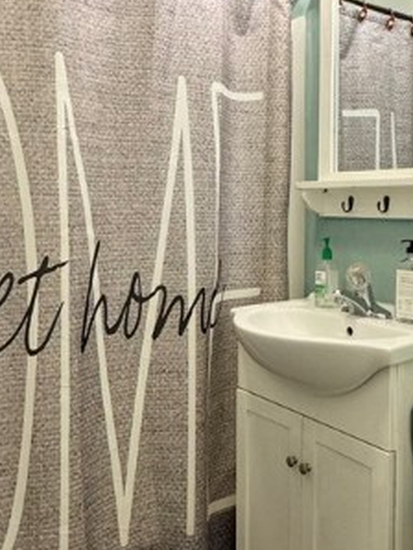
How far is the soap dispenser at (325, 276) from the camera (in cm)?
164.0
